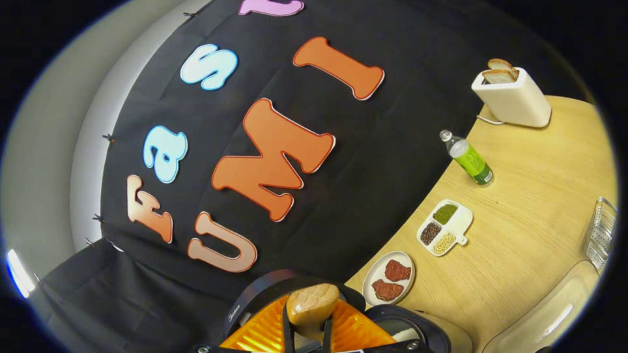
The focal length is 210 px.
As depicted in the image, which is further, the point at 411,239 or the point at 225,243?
the point at 225,243

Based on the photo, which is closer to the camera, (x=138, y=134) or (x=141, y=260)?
(x=138, y=134)

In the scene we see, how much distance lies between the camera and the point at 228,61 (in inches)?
23.14

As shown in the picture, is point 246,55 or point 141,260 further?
point 141,260

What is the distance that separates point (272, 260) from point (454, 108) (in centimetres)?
99.6

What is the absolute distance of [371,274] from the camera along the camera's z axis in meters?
0.624

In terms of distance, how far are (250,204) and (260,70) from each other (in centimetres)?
53.5

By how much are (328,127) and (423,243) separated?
19.63 inches

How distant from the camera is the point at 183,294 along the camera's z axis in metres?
0.731

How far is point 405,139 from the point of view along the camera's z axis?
25.56 inches

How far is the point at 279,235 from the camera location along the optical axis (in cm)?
73.7

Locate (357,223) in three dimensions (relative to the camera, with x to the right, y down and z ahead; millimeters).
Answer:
(158, 190, 722)

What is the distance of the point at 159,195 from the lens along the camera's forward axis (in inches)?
27.81

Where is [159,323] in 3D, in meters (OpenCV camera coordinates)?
(-0.676, 0.693, 0.480)

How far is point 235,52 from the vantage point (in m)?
0.580

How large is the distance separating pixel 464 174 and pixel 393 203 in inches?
11.17

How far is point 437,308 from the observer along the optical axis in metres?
0.324
